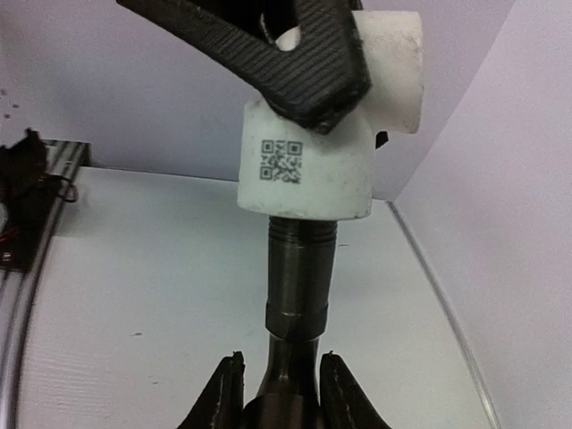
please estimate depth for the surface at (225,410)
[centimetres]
6.2 cm

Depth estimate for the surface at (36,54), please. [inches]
14.4 in

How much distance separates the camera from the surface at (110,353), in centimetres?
31.5 cm

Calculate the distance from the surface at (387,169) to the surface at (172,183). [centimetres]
47.8 cm

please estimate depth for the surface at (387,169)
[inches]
27.2 in

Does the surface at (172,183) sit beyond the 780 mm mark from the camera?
no

